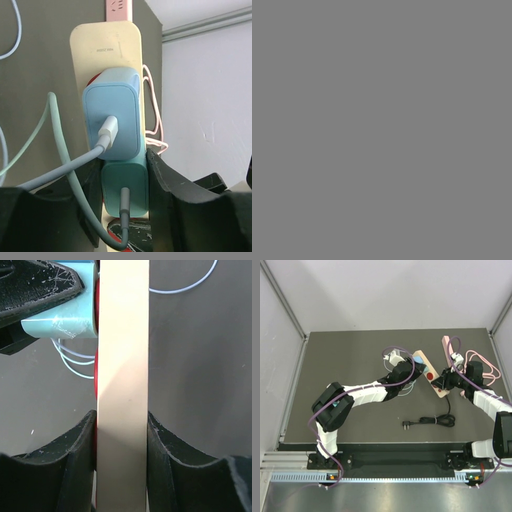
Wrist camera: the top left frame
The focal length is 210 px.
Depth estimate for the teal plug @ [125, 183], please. 119 mm
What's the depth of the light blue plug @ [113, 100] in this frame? 98 mm
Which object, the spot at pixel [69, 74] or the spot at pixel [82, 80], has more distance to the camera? The spot at pixel [69, 74]
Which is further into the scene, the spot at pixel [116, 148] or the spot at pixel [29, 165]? The spot at pixel [29, 165]
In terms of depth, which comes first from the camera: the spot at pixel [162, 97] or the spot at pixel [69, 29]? The spot at pixel [69, 29]
